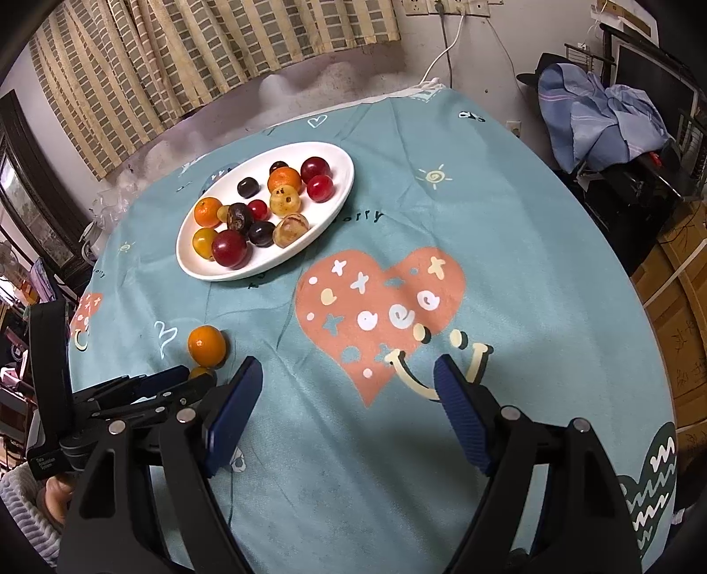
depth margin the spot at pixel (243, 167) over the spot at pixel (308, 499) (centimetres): 24
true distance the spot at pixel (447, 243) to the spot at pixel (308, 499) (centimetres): 24
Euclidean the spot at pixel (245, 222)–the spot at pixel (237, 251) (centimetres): 4
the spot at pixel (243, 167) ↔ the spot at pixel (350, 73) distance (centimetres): 73
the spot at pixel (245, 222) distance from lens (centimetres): 29
